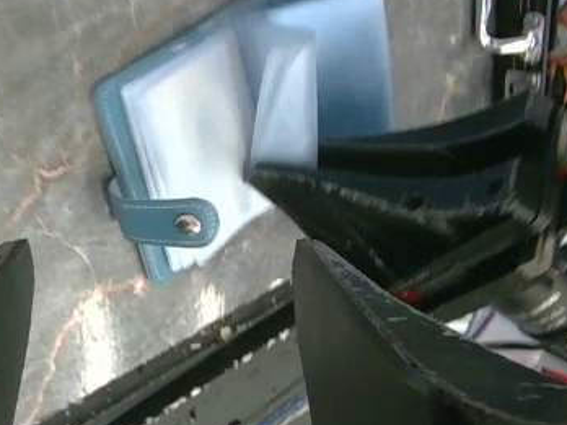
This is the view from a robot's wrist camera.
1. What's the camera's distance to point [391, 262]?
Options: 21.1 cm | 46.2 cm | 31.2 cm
31.2 cm
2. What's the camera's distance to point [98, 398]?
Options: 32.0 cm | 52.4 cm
32.0 cm
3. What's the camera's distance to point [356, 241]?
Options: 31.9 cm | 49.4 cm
31.9 cm
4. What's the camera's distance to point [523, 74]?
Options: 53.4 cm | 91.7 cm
53.4 cm
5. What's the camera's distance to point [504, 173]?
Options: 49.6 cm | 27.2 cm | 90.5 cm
27.2 cm
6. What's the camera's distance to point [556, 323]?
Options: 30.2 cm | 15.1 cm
30.2 cm
